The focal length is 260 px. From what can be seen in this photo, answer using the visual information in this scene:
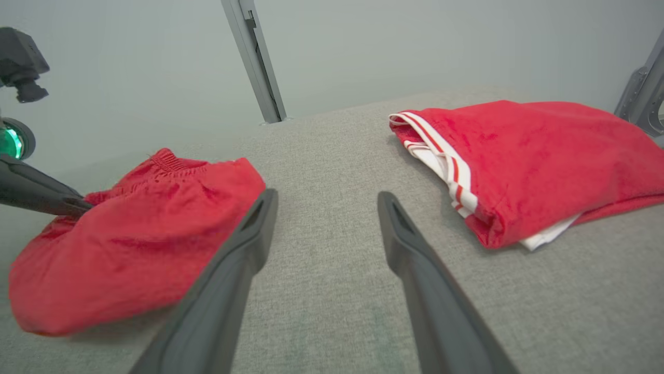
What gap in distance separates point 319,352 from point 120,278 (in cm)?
13.4

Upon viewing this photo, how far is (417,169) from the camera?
246 millimetres

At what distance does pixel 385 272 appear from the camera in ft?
0.56

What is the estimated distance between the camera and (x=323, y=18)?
1.883 feet

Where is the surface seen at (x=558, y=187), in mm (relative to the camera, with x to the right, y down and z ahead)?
(165, 2, 175)

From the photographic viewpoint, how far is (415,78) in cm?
66.4

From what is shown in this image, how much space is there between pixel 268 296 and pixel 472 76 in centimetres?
74.3

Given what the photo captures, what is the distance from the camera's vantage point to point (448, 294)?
6.2 centimetres

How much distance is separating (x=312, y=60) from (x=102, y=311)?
2.040 ft

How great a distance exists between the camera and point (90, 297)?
0.496 feet

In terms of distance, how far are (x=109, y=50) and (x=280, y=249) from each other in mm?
723

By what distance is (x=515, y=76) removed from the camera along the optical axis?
664mm

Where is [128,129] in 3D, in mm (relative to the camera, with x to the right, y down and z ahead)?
(-568, -156, 706)

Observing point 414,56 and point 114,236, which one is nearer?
point 114,236

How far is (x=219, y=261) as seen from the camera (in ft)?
0.24

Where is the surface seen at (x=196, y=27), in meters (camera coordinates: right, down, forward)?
(-0.302, -0.360, 0.570)

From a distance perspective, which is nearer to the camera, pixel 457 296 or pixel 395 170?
pixel 457 296

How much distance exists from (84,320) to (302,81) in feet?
2.05

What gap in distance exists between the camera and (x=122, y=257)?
163mm

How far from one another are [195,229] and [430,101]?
1.161ft

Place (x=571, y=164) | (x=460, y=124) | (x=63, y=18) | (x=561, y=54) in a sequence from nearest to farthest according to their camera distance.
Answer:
(x=571, y=164), (x=460, y=124), (x=63, y=18), (x=561, y=54)

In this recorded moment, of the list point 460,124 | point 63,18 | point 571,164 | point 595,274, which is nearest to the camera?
point 595,274

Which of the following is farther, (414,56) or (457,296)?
(414,56)
